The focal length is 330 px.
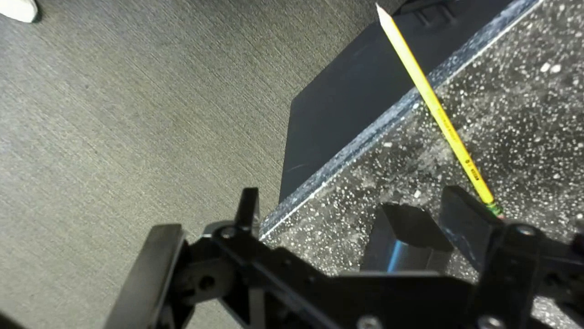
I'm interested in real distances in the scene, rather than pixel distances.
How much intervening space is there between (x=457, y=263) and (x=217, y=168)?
1017mm

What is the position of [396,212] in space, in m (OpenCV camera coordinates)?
(0.079, 0.036, 0.254)

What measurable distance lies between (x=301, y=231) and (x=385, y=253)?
0.250 ft

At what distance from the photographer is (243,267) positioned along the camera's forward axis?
0.096 metres

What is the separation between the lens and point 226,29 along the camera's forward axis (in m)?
1.043

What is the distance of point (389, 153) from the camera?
0.254 metres

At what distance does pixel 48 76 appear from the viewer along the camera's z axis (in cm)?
113.4

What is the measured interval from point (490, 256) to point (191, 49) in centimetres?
112.0

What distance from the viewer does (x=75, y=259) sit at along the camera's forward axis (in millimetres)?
1383

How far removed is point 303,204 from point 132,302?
195mm

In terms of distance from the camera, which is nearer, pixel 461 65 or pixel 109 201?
pixel 461 65

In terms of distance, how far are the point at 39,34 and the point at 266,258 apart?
136.3 centimetres

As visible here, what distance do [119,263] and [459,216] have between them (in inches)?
59.60

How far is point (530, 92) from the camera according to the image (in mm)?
232

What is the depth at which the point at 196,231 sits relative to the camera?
1.309 meters

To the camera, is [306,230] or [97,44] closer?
[306,230]

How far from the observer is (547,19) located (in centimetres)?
21.6

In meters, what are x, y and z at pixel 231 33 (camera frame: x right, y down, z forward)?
(-0.190, -0.413, 1.046)

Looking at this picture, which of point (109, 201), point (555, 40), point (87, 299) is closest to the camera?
point (555, 40)

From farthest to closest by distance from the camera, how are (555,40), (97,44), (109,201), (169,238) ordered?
(109,201) > (97,44) > (555,40) > (169,238)

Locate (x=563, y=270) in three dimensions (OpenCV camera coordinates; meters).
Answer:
(0.090, 0.035, 0.111)

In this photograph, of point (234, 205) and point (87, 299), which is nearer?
point (234, 205)

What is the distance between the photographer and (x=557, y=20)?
0.216m
